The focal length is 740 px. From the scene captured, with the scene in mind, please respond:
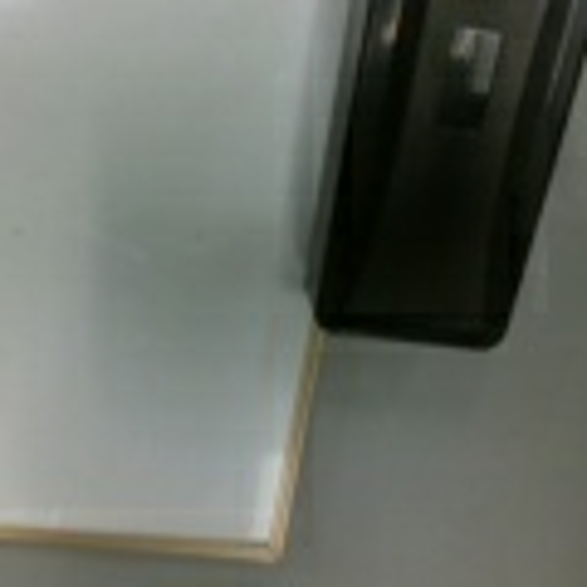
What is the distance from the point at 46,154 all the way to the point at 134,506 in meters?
0.11

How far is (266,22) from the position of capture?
0.587ft

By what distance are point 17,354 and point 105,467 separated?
0.141 feet

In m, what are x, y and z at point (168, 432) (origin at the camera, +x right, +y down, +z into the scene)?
(-0.044, 0.035, 0.221)

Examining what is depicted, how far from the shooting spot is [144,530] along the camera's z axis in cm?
23.5

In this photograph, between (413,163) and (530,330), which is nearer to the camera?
(413,163)

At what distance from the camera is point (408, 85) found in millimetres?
159

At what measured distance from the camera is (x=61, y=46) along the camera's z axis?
7.03 inches

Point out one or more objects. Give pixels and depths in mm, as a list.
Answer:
- grey desk (467, 467): 247 mm
- black eraser (428, 183): 167 mm
- whiteboard (149, 247): 198 mm

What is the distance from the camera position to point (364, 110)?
0.16m

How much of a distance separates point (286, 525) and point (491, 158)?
0.14 meters

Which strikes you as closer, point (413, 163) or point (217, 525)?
point (413, 163)

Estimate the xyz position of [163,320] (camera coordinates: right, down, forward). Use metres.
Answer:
(-0.043, 0.001, 0.207)

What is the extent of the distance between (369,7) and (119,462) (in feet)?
0.48

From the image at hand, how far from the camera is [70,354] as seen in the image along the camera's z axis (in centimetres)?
21.0

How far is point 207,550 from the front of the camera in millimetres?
240

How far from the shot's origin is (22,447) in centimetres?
22.1
